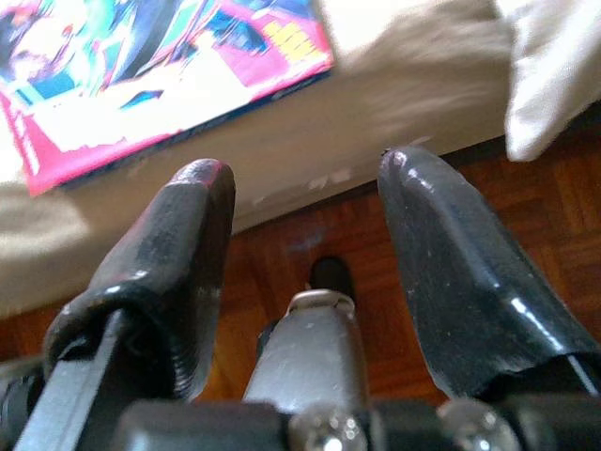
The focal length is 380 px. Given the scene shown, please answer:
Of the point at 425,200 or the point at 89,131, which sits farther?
the point at 89,131

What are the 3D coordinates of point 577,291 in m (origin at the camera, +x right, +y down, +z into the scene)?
(0.492, 0.123, 0.648)

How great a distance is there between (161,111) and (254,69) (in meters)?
0.064

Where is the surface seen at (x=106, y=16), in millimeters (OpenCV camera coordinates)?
(-122, -131, 239)

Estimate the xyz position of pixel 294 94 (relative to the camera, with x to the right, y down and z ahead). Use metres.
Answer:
(-0.002, -0.078, 0.231)

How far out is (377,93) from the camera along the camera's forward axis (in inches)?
9.38

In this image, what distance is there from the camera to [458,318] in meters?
0.062

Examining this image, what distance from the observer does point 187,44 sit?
0.763ft

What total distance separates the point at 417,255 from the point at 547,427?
3.5 cm

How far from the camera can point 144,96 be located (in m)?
0.238

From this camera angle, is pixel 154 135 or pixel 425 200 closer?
pixel 425 200

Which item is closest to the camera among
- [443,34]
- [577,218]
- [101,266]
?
[101,266]

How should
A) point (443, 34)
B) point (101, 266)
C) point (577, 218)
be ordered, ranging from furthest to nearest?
point (577, 218)
point (443, 34)
point (101, 266)

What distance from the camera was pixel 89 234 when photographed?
280 mm

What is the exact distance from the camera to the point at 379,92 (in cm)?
23.8

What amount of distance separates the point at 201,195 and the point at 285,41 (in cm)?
18.5

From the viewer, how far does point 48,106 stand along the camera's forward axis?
247 mm

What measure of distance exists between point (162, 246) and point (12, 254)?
0.968 feet

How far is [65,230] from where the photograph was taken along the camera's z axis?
10.79 inches

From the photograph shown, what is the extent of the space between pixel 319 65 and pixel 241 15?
2.23 inches

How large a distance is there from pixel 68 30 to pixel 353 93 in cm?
19.0

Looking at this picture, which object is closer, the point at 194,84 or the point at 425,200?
the point at 425,200

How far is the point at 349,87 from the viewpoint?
9.13 inches
